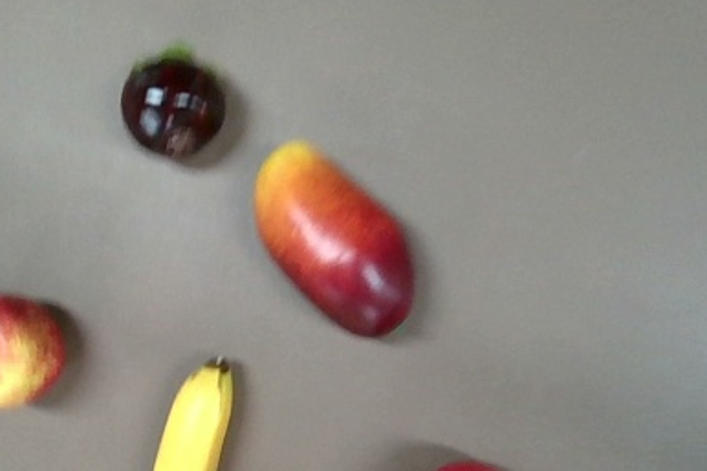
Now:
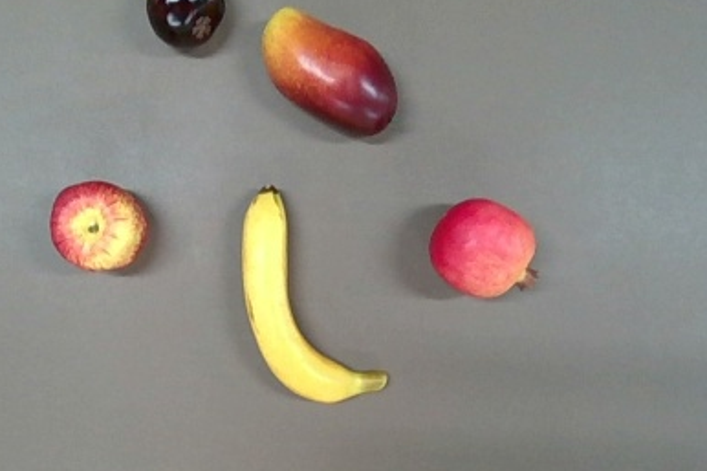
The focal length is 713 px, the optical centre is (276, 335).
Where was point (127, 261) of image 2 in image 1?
[15, 405]
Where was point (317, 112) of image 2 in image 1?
[302, 289]
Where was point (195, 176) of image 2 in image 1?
[142, 313]
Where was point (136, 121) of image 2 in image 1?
[92, 226]
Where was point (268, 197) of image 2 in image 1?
[212, 376]
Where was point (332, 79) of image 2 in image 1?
[324, 257]
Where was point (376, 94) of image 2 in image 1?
[382, 289]
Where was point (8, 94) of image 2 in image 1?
out of view
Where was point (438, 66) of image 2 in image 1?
[490, 265]
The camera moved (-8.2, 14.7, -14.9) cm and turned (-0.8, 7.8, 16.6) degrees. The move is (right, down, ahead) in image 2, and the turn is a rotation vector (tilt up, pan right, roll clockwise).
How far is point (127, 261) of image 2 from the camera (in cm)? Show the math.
In image 1: (15, 405)
Lens distortion: small
With the camera's turn undone = (15, 405) rotated by (0.8, -7.8, -16.6) degrees = (-67, 489)
Disparity in y = 489 - 261 = 228 px
Pixels from centre = 489 - 335 = 154 px
Depth = (focal length * move down - pixels from centre * move ahead) / disparity = (713 * 14.7 - 154 * (-14.9)) / 228 = (10481.1 - (-2294.6)) / 228 = 12775.7 / 228 = 56.0 cm
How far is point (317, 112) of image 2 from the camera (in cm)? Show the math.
In image 1: (302, 289)
Lens distortion: small
With the camera's turn undone = (302, 289) rotated by (0.8, -7.8, -16.6) degrees = (190, 287)
Disparity in y = 287 - 112 = 175 px
Pixels from centre = 287 - 335 = -48 px
Depth = (focal length * move down - pixels from centre * move ahead) / disparity = (713 * 14.7 - (-48) * (-14.9)) / 175 = (10481.1 - 715.2) / 175 = 9765.9 / 175 = 55.8 cm
